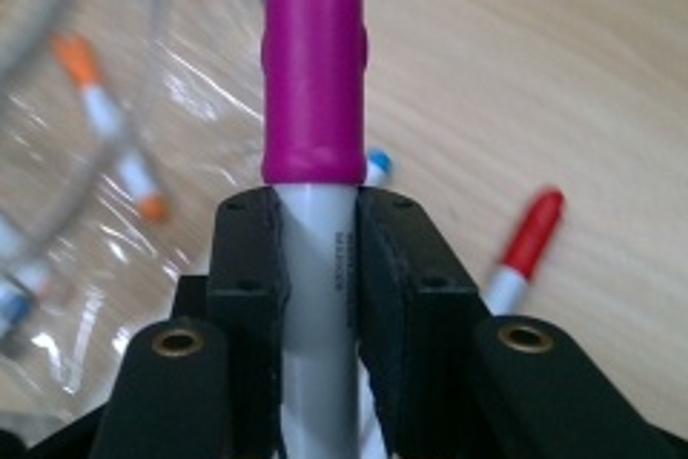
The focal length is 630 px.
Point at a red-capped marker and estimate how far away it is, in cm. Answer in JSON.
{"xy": [534, 230], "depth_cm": 28.6}
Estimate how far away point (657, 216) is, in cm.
29.5
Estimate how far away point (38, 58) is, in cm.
38.1
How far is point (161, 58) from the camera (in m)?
0.368
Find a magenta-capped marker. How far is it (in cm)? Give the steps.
Position in the image: (316, 50)
Edges: (265, 41), (365, 41)
Size in pixels = 365 - 265 = 100 px
True size ≈ 1.8 cm
Depth = focal length × true size / size in pixels = 630 × 1.8 / 100 = 11.3 cm
